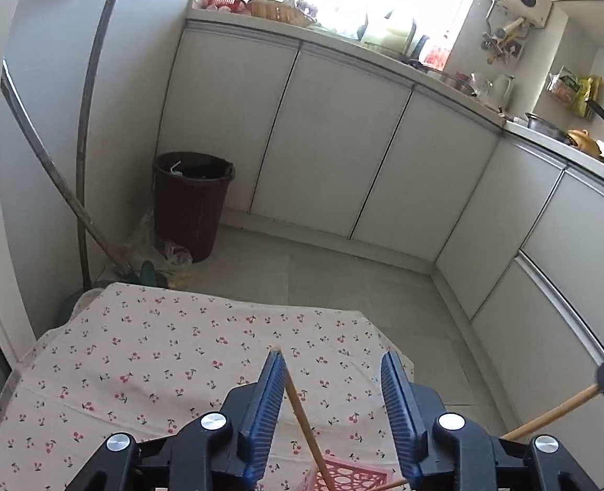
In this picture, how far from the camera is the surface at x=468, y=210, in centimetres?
~116.8 centimetres
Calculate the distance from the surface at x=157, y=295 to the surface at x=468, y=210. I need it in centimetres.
~115.0 centimetres
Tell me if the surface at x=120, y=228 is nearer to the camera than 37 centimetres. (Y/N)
N
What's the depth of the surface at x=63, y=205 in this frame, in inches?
~21.9 inches
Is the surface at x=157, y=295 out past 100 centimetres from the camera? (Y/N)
N
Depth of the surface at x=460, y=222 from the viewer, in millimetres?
~1218 millimetres
